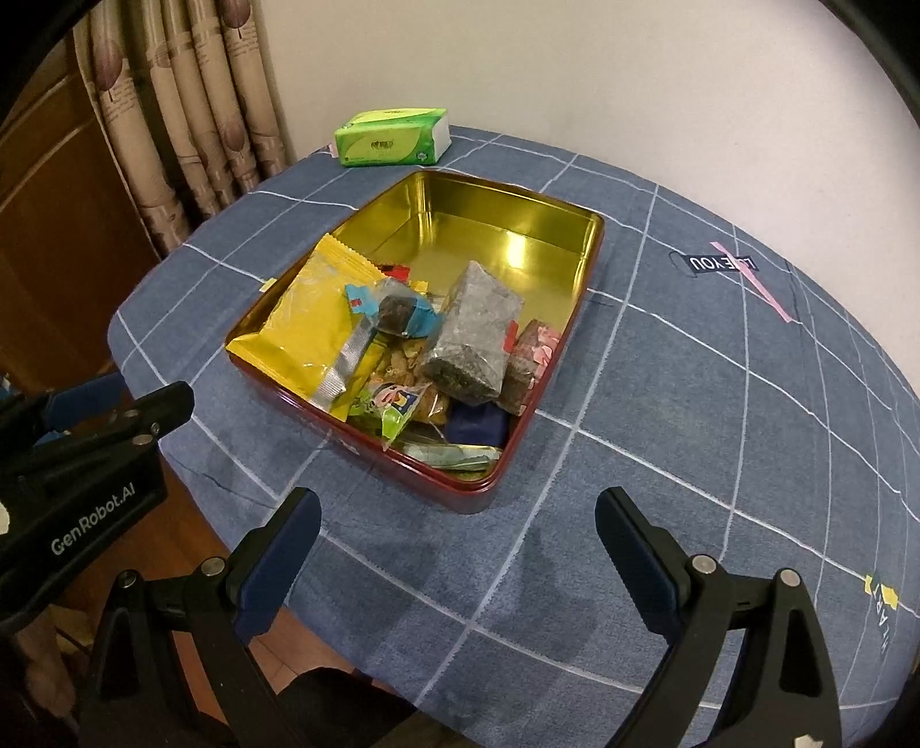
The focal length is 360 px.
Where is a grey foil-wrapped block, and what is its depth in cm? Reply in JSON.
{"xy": [464, 357], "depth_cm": 15.2}
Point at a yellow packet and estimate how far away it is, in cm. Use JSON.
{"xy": [298, 344], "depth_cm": 15.8}
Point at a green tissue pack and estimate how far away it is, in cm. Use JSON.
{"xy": [384, 136], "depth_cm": 34.8}
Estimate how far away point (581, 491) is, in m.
0.182
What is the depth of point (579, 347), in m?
0.233
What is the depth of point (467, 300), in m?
0.160
